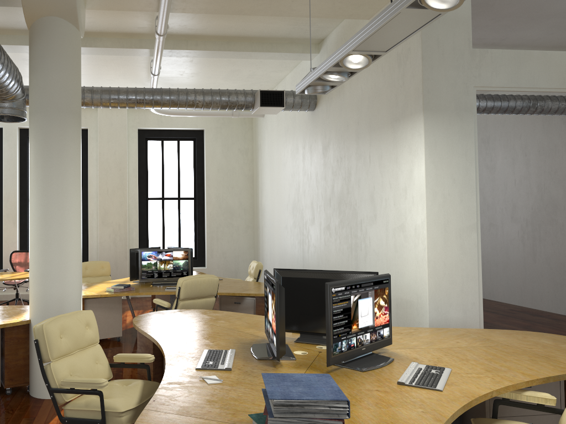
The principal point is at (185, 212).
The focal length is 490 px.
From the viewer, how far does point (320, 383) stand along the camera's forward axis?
6.87ft

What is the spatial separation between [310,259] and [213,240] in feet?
12.6

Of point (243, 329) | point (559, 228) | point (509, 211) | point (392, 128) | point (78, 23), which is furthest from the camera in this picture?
point (509, 211)

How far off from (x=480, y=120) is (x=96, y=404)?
1083 cm

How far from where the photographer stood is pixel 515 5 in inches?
248

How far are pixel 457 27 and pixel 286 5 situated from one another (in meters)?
1.78

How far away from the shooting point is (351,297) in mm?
3135

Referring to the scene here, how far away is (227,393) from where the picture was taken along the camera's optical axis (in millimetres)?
2640

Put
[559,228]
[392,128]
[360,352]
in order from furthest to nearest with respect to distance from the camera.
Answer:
1. [559,228]
2. [392,128]
3. [360,352]

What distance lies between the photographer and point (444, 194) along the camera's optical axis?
488 centimetres

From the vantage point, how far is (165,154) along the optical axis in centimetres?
1943

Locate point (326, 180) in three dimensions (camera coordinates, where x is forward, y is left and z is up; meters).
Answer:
(7.33, -2.11, 0.48)

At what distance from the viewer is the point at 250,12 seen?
5.73 metres

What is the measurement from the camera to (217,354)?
3.41m

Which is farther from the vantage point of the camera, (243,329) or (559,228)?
(559,228)

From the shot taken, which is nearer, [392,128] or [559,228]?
[392,128]

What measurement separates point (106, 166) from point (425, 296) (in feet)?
25.5

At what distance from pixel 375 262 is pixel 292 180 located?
324cm

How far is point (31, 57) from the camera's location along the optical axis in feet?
16.0

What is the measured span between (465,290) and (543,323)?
14.5 feet

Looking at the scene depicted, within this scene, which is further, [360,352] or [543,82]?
[543,82]

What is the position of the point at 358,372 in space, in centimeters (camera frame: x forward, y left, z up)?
(299, -106, -98)

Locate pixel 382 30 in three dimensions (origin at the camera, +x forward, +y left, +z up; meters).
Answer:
(3.14, -1.26, 1.17)
